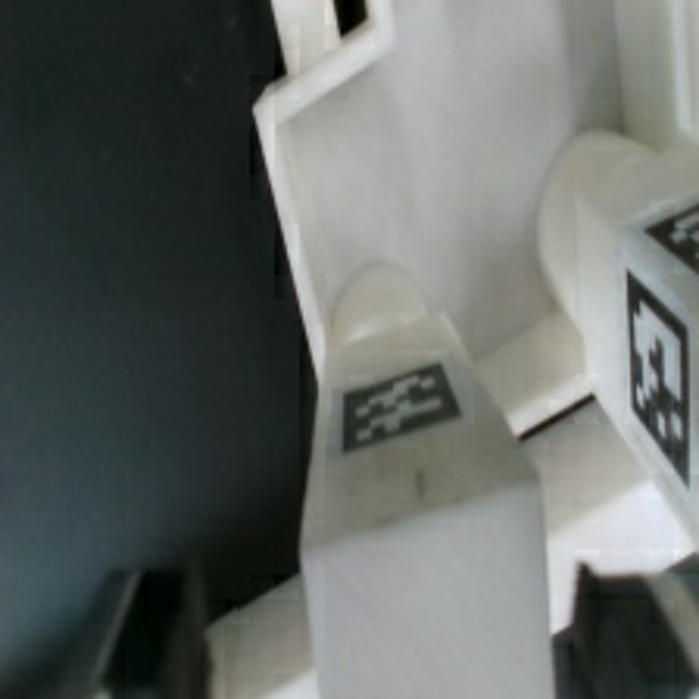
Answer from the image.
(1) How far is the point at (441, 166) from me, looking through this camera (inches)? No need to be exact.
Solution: Close to 6 inches.
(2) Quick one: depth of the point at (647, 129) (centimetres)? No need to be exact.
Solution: Depth: 14 centimetres.
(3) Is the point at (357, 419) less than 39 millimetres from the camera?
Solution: No
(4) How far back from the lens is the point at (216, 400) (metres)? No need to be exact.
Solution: Around 0.16 metres.
